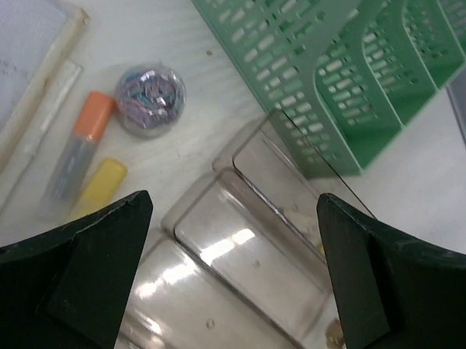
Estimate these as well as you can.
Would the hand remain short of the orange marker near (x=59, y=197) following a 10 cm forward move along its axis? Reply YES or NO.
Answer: NO
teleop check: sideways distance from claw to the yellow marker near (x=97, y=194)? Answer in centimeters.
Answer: left: 12.3
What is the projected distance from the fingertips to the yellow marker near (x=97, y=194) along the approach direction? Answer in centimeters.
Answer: 6.6
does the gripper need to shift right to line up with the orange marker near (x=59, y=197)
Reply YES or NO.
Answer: NO
